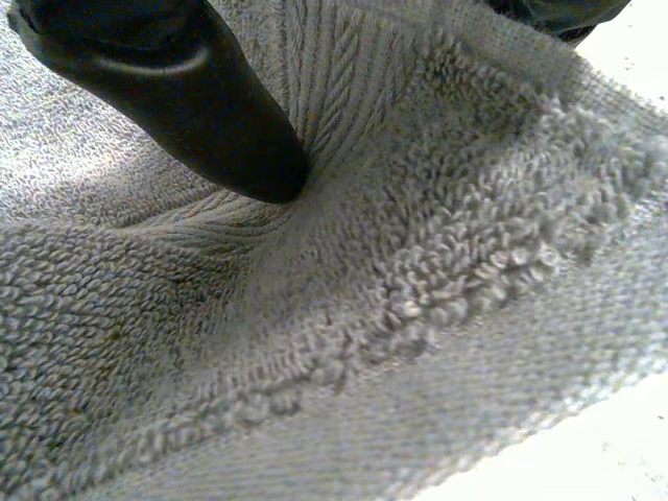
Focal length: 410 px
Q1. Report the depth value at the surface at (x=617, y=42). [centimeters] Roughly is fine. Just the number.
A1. 44

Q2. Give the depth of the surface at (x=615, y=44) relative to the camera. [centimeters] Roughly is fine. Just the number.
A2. 44

